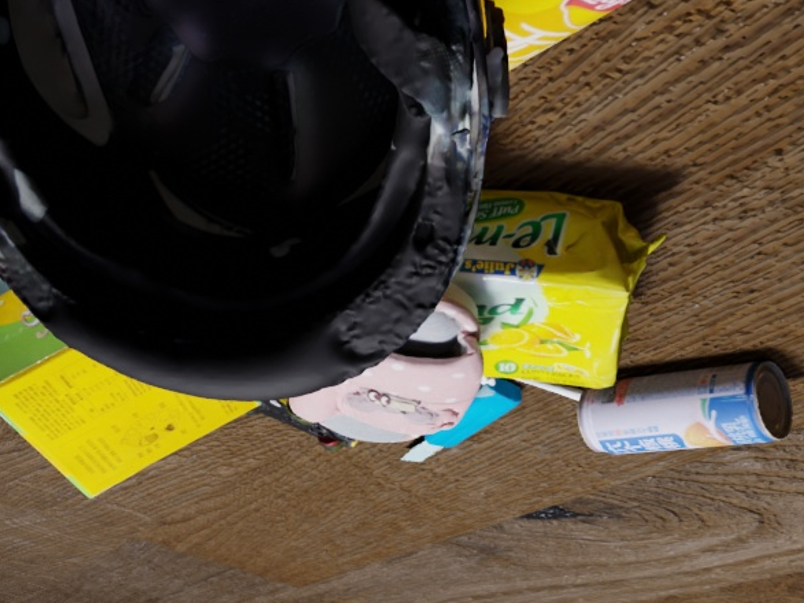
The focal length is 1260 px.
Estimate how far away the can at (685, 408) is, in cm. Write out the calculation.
Opposite edges: (577, 419), (791, 400)
True size ≈ 14.9 cm
Apparent size = √((791 − 577)² + (419 − 400)²) = 215 px
Depth = focal length × true size ÷ apparent size = 1260 × 14.9 ÷ 215 = 87.3 cm
